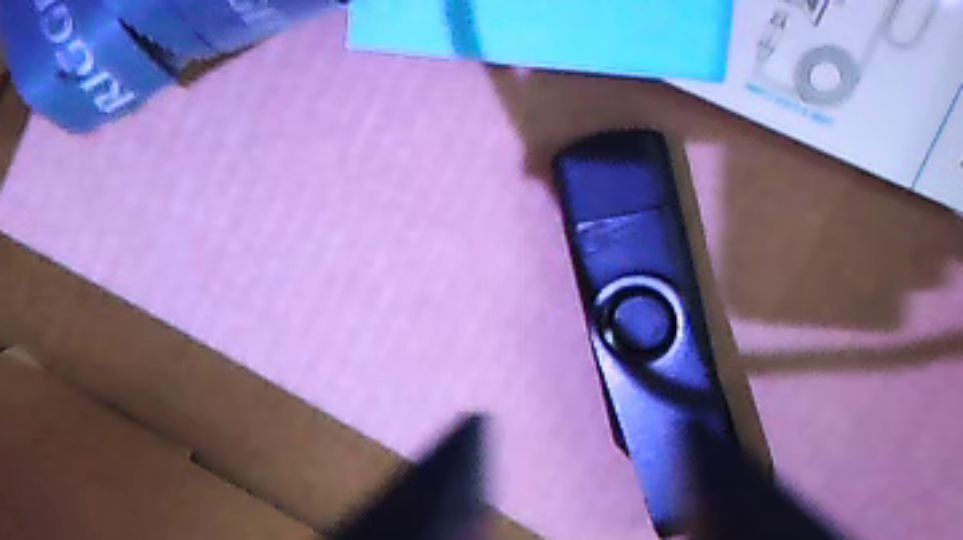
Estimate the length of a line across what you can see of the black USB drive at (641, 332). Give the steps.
Physical size ≈ 1.8 cm
Edges: (592, 344), (704, 318)
Size in the image = sqrt((704 - 592)^2 + (344 - 318)^2) = 115 px
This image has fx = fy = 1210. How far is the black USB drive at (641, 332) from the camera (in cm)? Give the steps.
Depth = focal length * physical size / size in the image = 1210 * 1.8 / 115 = 18.9 cm
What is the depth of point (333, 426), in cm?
21.7
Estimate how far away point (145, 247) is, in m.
0.216
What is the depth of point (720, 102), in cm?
19.7
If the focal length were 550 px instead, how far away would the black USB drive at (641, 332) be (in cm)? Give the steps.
Depth = focal length * physical size / size in the image = 550 * 1.8 / 115 = 8.6 cm
